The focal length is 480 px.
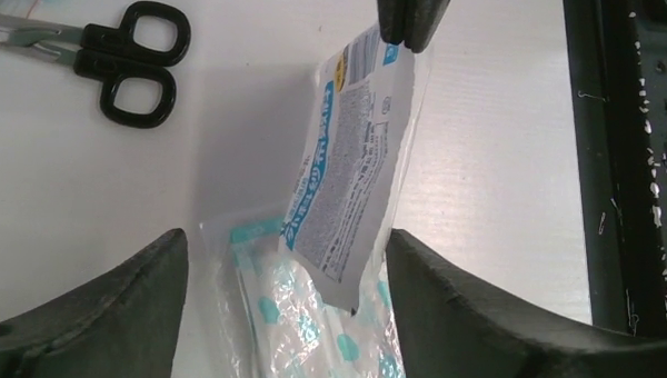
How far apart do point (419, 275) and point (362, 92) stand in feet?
0.23

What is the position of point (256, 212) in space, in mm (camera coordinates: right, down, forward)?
(-35, 11, 216)

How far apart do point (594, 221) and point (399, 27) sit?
0.20 m

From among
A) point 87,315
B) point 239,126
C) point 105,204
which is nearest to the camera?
point 87,315

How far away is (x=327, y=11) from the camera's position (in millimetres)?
244

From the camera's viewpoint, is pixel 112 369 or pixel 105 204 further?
pixel 105 204

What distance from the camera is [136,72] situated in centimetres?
21.4

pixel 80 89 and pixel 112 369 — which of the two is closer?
pixel 112 369

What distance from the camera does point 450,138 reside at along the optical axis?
24.5cm

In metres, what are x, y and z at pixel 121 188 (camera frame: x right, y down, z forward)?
(-0.094, 0.000, 0.205)

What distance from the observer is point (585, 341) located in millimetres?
68

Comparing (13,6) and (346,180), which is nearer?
(346,180)

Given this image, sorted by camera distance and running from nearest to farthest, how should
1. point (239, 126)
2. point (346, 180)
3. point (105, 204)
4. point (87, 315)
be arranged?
point (87, 315)
point (346, 180)
point (105, 204)
point (239, 126)

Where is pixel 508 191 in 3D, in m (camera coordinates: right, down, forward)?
(0.087, 0.001, 0.247)

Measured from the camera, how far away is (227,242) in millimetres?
210

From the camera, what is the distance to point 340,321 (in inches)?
8.31

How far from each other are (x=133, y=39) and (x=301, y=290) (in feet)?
0.46

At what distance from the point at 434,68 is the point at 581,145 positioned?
3.58 inches

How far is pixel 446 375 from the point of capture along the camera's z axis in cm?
9.5

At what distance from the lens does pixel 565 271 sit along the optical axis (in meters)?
0.24

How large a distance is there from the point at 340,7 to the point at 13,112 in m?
0.16

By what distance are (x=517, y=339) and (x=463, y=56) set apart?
0.697ft

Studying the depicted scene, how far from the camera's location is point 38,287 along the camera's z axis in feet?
0.62
